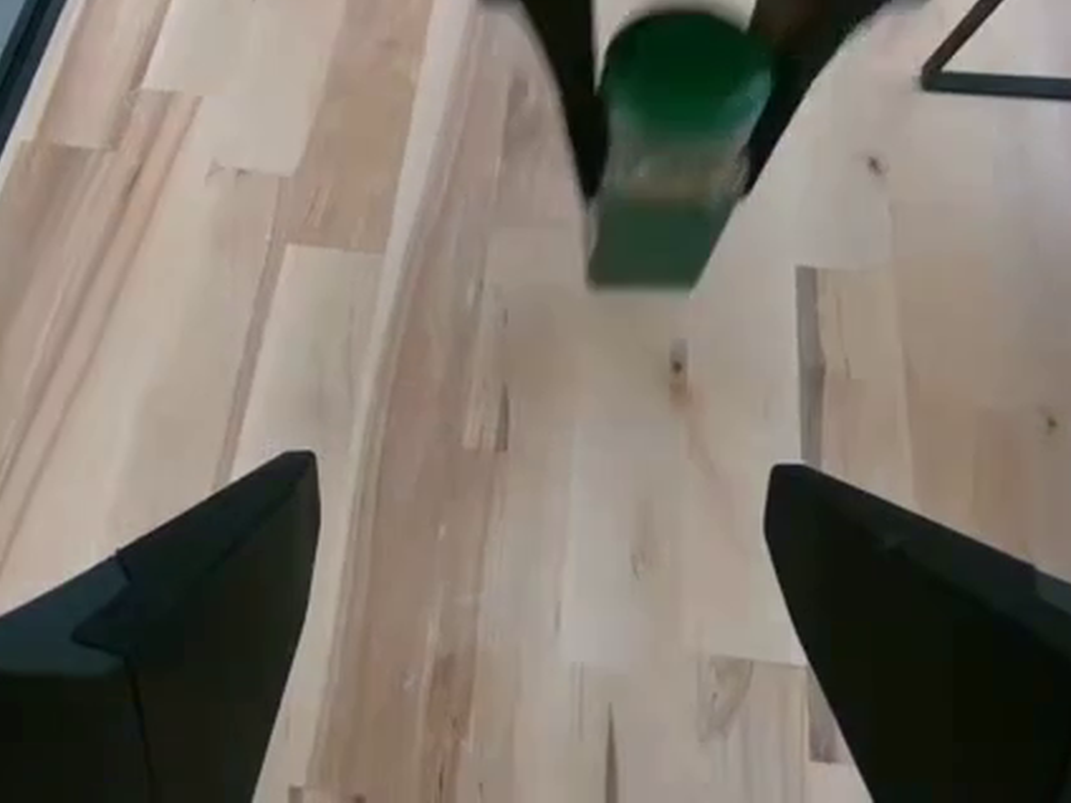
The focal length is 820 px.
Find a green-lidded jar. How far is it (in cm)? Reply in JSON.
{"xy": [688, 61], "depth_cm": 21.9}
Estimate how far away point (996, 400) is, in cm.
33.4
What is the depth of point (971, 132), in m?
0.39
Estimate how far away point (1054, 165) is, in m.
0.38
